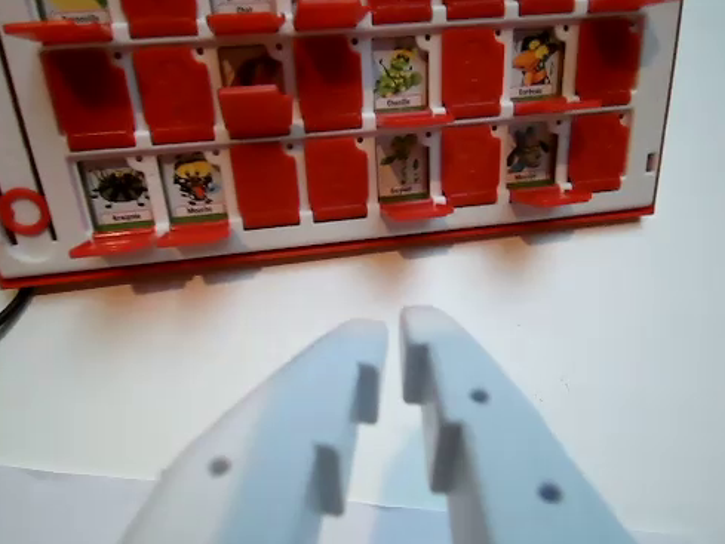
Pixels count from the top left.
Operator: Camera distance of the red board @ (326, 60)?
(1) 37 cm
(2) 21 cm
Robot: (2) 21 cm
